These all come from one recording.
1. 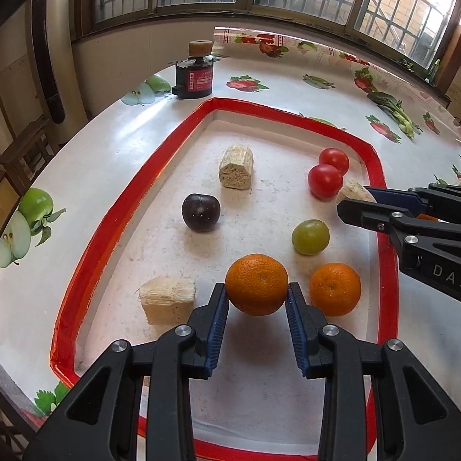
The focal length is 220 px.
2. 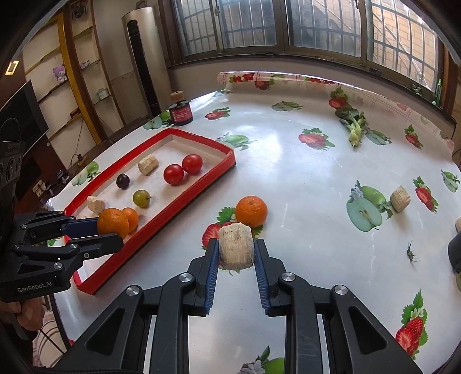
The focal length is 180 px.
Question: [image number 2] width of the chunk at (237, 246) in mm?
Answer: 22 millimeters

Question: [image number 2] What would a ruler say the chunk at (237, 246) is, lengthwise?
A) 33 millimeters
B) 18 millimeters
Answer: A)

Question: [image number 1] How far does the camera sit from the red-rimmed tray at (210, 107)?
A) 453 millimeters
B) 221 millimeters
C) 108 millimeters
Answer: B)

